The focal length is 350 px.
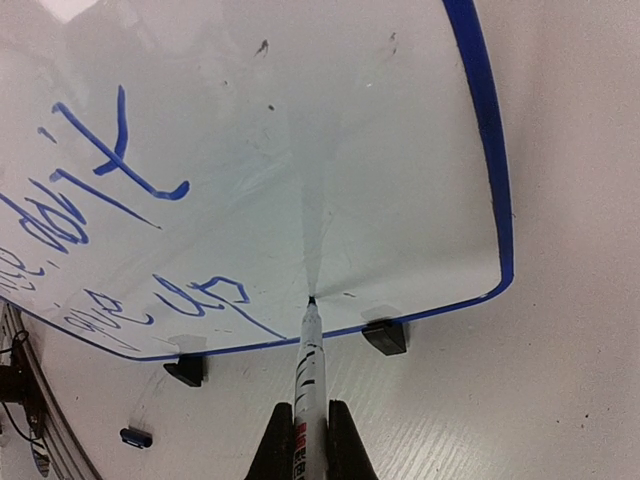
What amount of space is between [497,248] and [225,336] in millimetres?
155

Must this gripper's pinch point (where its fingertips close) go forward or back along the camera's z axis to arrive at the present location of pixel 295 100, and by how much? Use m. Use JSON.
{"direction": "back", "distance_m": 0.022}

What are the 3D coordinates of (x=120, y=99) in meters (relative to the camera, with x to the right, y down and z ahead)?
(-0.046, -0.034, 0.069)

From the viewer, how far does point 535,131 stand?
17.8 centimetres

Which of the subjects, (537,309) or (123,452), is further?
(123,452)

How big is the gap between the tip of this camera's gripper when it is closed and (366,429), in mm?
112

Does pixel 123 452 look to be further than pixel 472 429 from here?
Yes

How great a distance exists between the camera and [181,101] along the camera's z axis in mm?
71

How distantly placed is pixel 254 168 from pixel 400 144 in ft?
0.125

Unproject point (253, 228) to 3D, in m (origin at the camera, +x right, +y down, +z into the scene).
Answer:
(-0.019, -0.004, 0.111)

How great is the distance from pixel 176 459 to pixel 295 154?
0.287 m

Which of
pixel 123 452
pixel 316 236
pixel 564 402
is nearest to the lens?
pixel 316 236

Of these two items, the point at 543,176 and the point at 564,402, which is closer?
the point at 564,402

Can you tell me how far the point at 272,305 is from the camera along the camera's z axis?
0.523 ft

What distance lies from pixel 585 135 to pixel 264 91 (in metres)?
0.204

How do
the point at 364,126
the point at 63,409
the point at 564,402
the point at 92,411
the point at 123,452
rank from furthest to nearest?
the point at 63,409
the point at 92,411
the point at 123,452
the point at 564,402
the point at 364,126

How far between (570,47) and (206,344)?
331 mm

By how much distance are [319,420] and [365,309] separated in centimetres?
7.9

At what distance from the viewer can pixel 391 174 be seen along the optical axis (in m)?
0.090

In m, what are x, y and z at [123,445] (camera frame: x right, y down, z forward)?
(-0.197, 0.213, 0.279)

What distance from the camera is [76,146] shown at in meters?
0.079

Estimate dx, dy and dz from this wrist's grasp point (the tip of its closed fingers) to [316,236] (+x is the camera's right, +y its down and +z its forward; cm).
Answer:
(-0.1, -5.3, 2.0)

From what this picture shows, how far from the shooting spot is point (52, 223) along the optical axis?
10.8 cm

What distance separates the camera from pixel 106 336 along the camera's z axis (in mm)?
216

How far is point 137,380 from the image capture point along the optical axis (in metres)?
0.286

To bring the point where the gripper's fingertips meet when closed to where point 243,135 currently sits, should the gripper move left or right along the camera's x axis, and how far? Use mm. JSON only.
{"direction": "left", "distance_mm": 19}

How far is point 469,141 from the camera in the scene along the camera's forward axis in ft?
0.258
